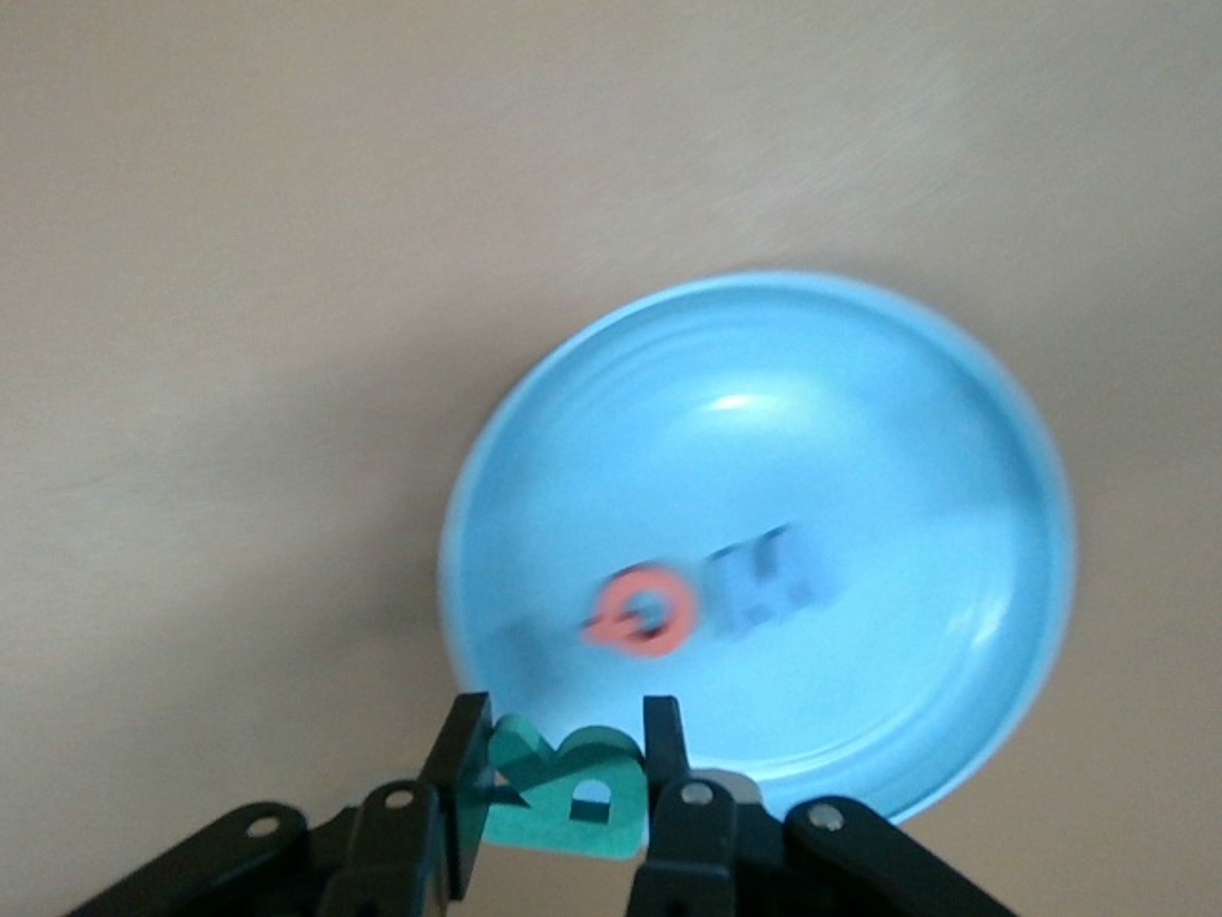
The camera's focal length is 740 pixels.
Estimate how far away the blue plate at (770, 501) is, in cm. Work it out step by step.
Real size ≈ 19.5 cm
Opposite edges: (480, 436), (1064, 629)
Size in pixels = √((1064 − 480)² + (629 − 436)²) = 615 px
Depth = focal length × real size / size in pixels = 740 × 19.5 / 615 = 23.5 cm
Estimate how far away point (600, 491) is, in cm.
25.4
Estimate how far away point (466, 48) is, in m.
0.23
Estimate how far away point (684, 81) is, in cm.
23.3
